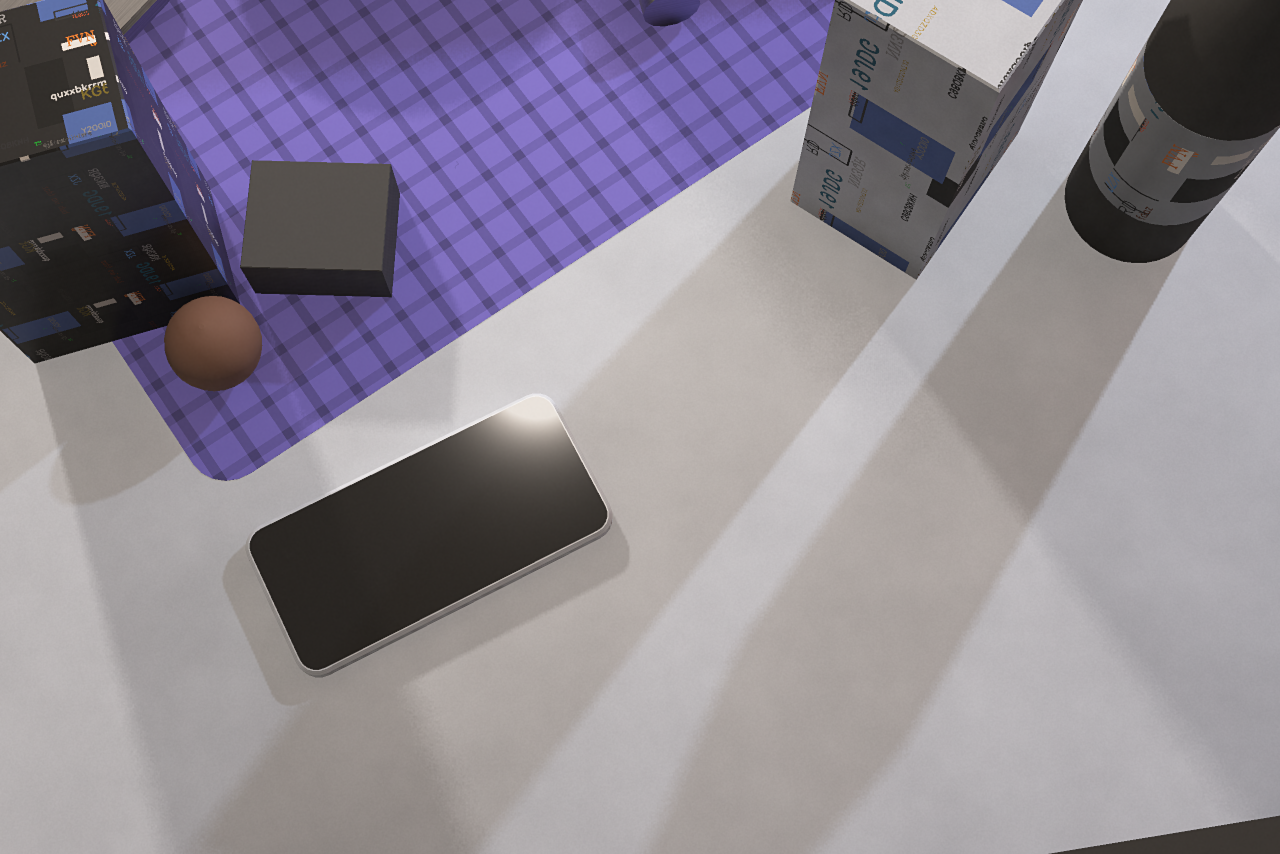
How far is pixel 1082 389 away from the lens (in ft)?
2.255

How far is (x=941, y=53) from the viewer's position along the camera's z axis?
54.8cm

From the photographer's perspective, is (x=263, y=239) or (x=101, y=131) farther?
(x=263, y=239)

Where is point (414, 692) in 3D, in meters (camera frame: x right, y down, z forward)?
(-0.091, 0.107, 0.647)

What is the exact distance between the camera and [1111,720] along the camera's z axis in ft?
2.117

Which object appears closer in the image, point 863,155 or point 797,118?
point 863,155

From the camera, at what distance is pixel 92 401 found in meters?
0.683

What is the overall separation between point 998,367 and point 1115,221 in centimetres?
7.8

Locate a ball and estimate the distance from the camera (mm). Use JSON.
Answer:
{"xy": [213, 343], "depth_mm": 650}

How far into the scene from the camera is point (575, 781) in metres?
0.637

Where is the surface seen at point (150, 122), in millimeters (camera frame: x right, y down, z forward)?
(-181, -113, 592)

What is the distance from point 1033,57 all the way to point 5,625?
462 mm

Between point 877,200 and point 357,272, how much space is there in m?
0.219

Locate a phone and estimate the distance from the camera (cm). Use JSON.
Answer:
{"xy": [427, 534], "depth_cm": 65.8}

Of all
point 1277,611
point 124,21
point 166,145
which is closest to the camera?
point 166,145

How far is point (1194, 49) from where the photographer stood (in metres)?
0.569

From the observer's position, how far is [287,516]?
0.660 metres

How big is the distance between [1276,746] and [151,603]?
461 mm

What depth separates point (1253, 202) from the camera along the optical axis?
28.13 inches
